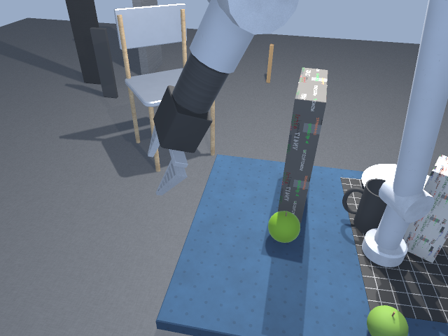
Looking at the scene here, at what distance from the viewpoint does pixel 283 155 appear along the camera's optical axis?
2.244 m

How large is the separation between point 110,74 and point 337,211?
2.485m

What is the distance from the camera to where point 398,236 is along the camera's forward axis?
65.2 cm

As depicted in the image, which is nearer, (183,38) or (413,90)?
(413,90)

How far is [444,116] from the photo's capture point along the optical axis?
2762 mm

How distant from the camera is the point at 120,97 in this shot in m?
2.941

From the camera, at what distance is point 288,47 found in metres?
4.269

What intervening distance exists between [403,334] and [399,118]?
254.7cm

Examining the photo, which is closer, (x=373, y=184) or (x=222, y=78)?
(x=222, y=78)

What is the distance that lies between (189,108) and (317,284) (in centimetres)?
47.4

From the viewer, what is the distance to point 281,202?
0.764 metres

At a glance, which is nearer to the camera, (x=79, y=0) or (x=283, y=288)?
(x=283, y=288)

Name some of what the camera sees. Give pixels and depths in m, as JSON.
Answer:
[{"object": "box", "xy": [436, 222], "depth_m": 0.650}]

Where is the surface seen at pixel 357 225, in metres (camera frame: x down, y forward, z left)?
(0.131, 0.768, -0.302)

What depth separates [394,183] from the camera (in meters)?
0.609

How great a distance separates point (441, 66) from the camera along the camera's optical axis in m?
0.443

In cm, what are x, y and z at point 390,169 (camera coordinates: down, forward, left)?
(0.5, 93.9, -46.2)

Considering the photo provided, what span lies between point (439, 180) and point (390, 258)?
0.578 feet
